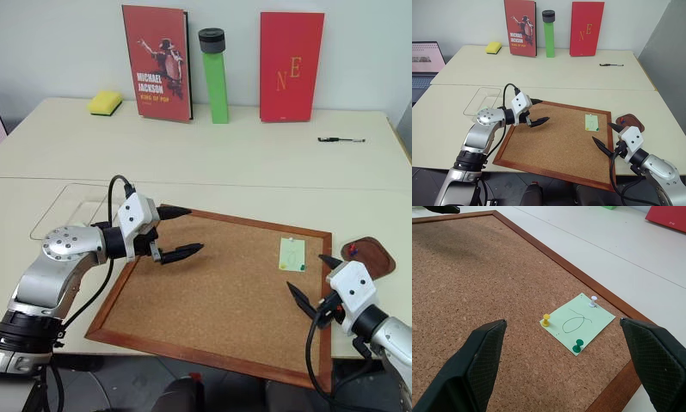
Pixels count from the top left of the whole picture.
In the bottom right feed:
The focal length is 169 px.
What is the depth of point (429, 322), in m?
0.152
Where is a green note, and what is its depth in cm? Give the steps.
Position in the image: (577, 323)
Edges: (561, 306), (594, 336)
Span in pixels = √((594 - 561)² + (336 - 306)²) = 45 px
True span ≈ 4.9 cm
Distance = focal length × true span / span in pixels = 169 × 4.9 / 45 = 18.4 cm
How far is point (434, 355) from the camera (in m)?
0.133
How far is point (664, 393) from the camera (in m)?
0.066
